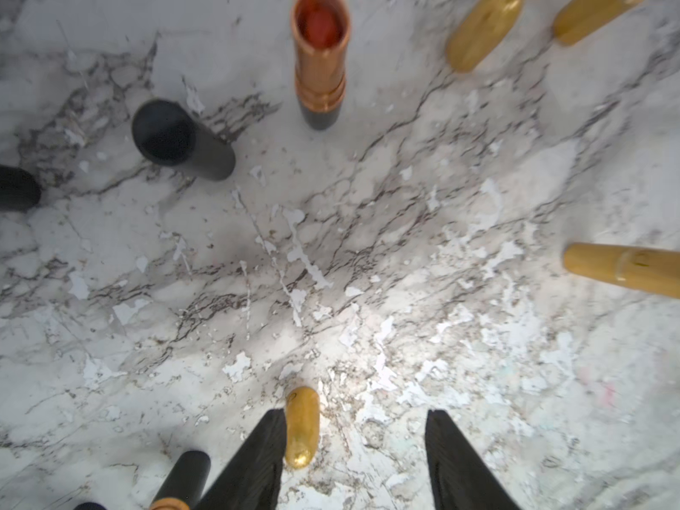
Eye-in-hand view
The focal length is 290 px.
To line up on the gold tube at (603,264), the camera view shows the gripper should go up.
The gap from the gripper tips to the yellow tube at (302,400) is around 6.4 centimetres.
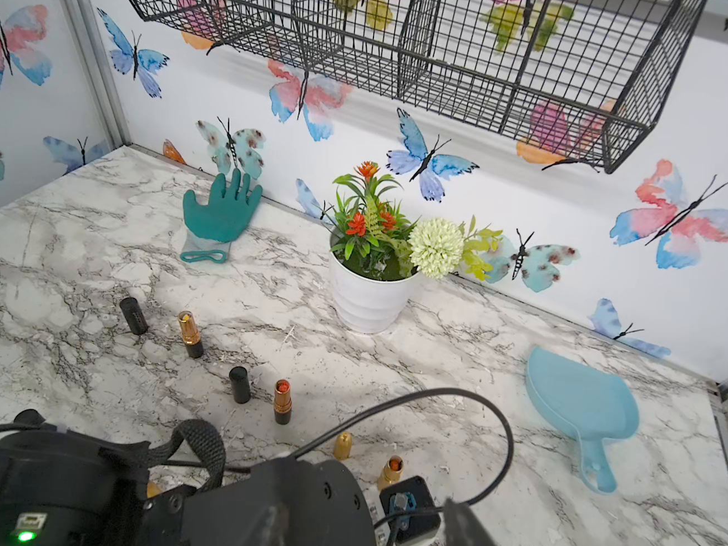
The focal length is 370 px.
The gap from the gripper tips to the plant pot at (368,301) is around 37.1 centimetres.
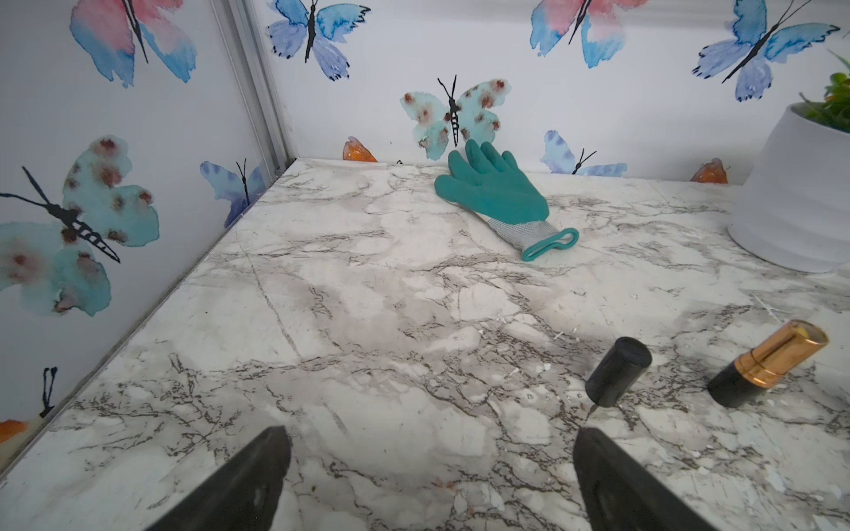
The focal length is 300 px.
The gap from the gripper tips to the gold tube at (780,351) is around 20.4 centimetres.
